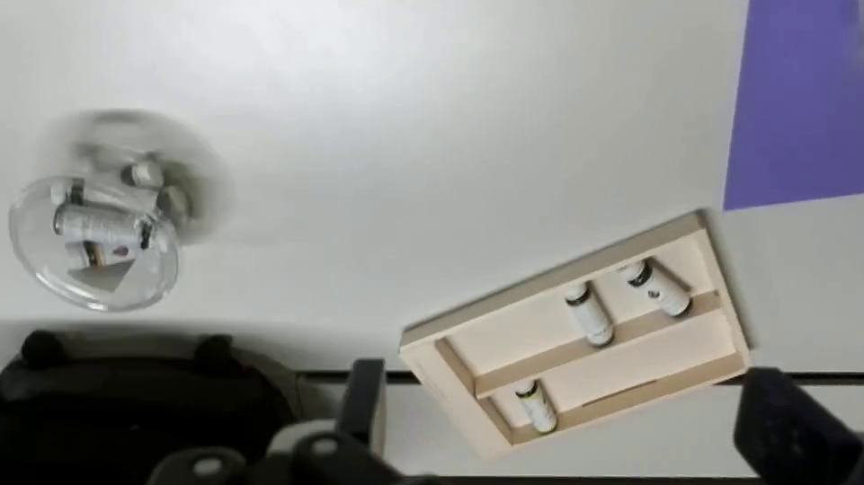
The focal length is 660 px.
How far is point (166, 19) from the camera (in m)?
0.45
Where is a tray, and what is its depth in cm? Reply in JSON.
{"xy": [506, 339], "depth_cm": 63.3}
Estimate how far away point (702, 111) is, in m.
0.49
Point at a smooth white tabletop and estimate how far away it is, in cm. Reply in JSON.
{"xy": [403, 166], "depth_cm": 51.9}
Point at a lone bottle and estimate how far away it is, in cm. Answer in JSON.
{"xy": [537, 406], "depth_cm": 66.2}
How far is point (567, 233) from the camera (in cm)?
55.9
